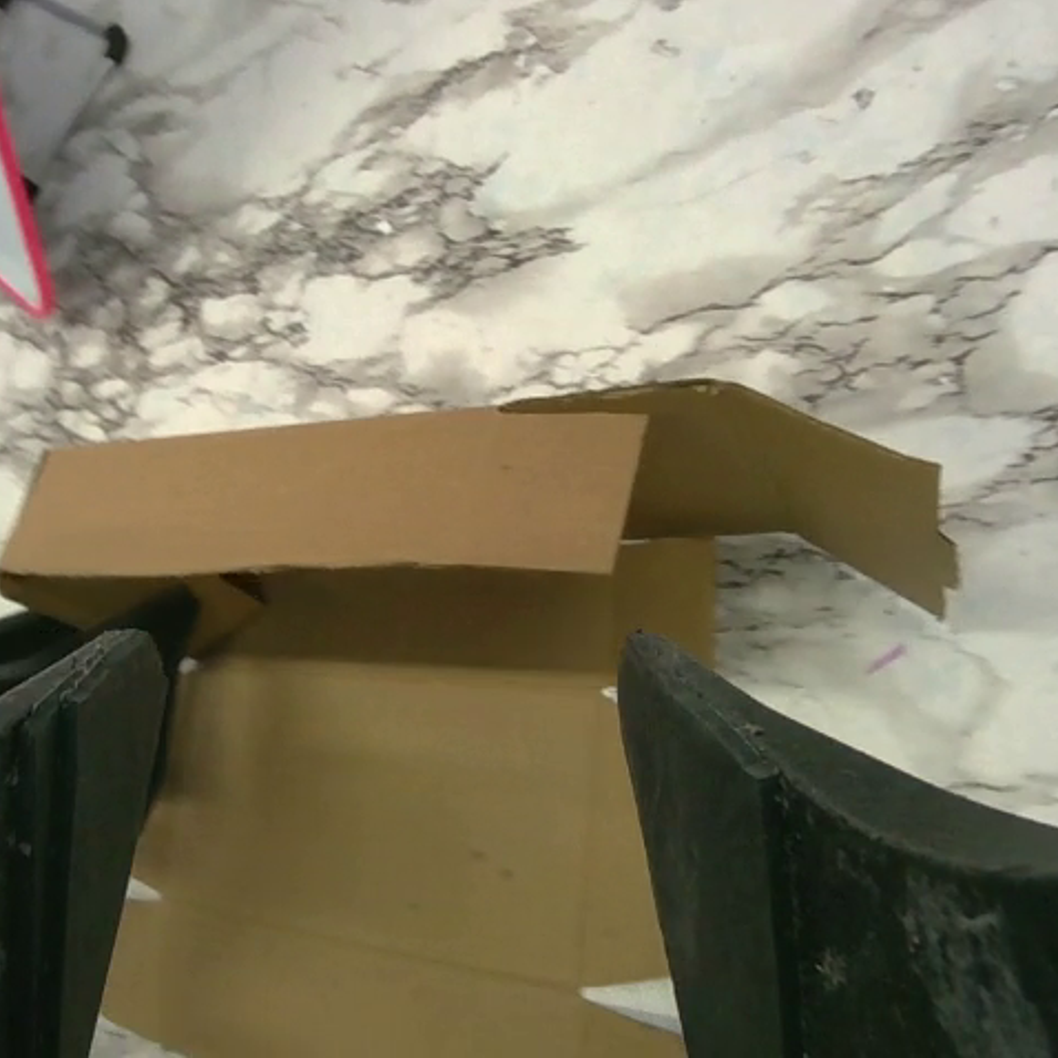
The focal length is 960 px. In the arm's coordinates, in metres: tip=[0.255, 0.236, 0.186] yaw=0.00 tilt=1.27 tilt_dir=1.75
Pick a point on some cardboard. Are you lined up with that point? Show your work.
Cardboard: pixel (390, 859)
Going straight down, the gripper lands at: (691, 762)
Gap right in the picture ≈ -0.105 m
Gap up in the picture ≈ -0.025 m
Picture right, in the arm's axes = (cos(yaw), sin(yaw)) = (cos(0.00), sin(0.00)) = (1.000, 0.000)
Picture up, in the arm's axes = (-sin(yaw), cos(yaw)) = (0.000, 1.000)
Move = gap right × picture right + gap up × picture up = -0.105 × (1.000, 0.000) + (-0.025) × (0.000, 1.000) = (-0.105, -0.025) m
Target = tip + move = (0.255, 0.236) + (-0.105, -0.025) = (0.150, 0.211) m
Length of the move = √((-0.105)² + (-0.025)²) = 0.108 m
Lined up (within 0.02 m)? 0.108 ≥ 0.02, so no
